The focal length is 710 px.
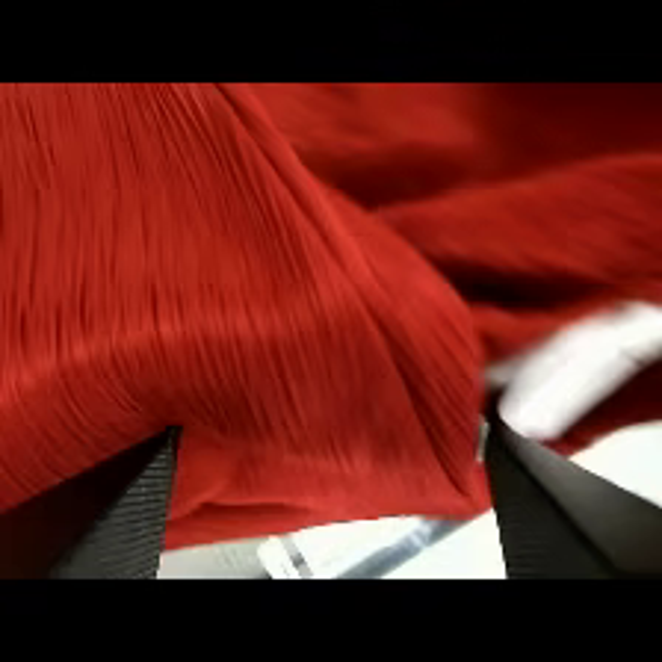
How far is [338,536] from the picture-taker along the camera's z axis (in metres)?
0.272

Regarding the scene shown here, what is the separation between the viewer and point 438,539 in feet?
0.939

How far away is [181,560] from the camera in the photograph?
255 mm

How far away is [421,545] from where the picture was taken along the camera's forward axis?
28.4 cm

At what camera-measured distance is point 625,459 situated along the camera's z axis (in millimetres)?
310

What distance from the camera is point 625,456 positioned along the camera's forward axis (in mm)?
310

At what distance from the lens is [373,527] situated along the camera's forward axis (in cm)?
27.6

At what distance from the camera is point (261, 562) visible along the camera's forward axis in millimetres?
265

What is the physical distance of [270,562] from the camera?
0.872ft
